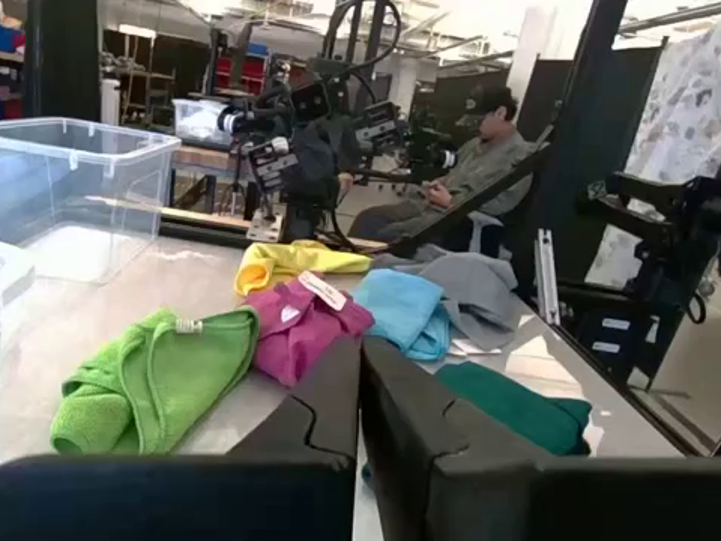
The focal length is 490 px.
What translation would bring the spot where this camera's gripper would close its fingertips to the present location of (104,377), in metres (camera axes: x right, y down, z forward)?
(-0.173, 0.053, 0.204)

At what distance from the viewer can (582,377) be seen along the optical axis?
0.57 m

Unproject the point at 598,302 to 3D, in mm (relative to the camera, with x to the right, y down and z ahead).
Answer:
(393, 54, 842)

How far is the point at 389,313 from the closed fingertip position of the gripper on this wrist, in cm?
41.5

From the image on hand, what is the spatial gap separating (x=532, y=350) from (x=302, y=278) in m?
0.33

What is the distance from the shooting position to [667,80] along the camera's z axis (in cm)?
307.1

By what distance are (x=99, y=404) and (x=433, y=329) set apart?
1.152ft

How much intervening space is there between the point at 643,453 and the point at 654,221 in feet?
1.56

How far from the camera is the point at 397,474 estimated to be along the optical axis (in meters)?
0.07

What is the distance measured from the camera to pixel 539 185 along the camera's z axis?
0.76 meters

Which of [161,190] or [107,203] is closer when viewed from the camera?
[107,203]

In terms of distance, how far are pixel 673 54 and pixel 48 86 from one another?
3.94 metres

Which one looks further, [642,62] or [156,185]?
[642,62]

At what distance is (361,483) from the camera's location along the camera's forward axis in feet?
1.09

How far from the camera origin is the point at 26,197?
0.50 metres

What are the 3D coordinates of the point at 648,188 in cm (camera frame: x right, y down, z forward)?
(44.9, -12.8, 80.1)

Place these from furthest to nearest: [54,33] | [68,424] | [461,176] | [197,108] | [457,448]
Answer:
[54,33] > [461,176] > [197,108] > [68,424] > [457,448]

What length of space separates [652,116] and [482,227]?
5.310 feet

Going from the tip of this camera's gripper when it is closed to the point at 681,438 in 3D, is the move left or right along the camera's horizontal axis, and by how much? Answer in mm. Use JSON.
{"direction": "right", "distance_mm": 307}

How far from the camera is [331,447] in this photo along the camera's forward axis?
5.9 cm

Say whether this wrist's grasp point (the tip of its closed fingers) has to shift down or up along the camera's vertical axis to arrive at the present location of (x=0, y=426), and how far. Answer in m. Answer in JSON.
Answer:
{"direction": "down", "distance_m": 0.085}

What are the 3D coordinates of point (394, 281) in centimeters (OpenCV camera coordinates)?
(3.8, 1.3, 57.7)

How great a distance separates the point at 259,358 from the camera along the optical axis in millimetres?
422

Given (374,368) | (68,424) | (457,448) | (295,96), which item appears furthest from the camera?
(295,96)

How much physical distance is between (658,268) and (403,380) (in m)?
0.89

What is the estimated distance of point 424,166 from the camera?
7.358 ft

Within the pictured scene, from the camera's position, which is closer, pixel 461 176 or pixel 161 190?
pixel 161 190
